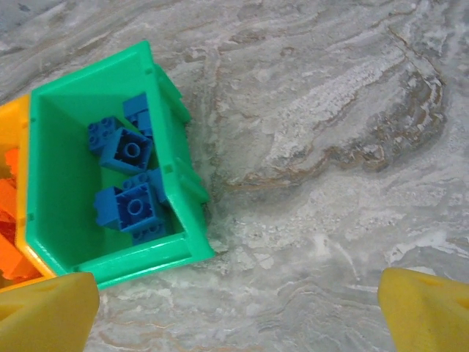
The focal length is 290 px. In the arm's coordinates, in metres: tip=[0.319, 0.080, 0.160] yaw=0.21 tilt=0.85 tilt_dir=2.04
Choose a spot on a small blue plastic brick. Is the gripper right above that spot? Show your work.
Small blue plastic brick: pixel (126, 153)
Spot straight below the gripper: (291, 285)
Gap right in the picture: about -0.131 m
Gap up in the picture: about 0.114 m
Picture right, in the arm's axes = (cos(yaw), sin(yaw)) = (cos(0.21), sin(0.21)) = (0.978, 0.208)
Picture up, in the arm's axes = (-sin(yaw), cos(yaw)) = (-0.208, 0.978)
Move = gap right * picture right + gap up * picture up = -0.131 * (0.978, 0.208) + 0.114 * (-0.208, 0.978) = (-0.152, 0.084) m
Target = tip + move = (0.319, 0.080) + (-0.152, 0.084) = (0.167, 0.164) m
Distance to move = sqrt((-0.152)^2 + 0.084^2) = 0.174 m
Lined up (within 0.02 m)? 0.174 >= 0.02, so no
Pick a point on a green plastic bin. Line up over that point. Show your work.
Green plastic bin: pixel (66, 177)
Spot straight below the gripper: (291, 285)
Gap right in the picture: about -0.186 m
Gap up in the picture: about 0.095 m
Picture right, in the arm's axes = (cos(yaw), sin(yaw)) = (cos(0.21), sin(0.21)) = (0.978, 0.208)
Picture up, in the arm's axes = (-sin(yaw), cos(yaw)) = (-0.208, 0.978)
Move = gap right * picture right + gap up * picture up = -0.186 * (0.978, 0.208) + 0.095 * (-0.208, 0.978) = (-0.202, 0.054) m
Target = tip + move = (0.319, 0.080) + (-0.202, 0.054) = (0.117, 0.134) m
Distance to move = sqrt((-0.202)^2 + 0.054^2) = 0.209 m
Lined up before the move (within 0.02 m)? 0.209 >= 0.02, so no
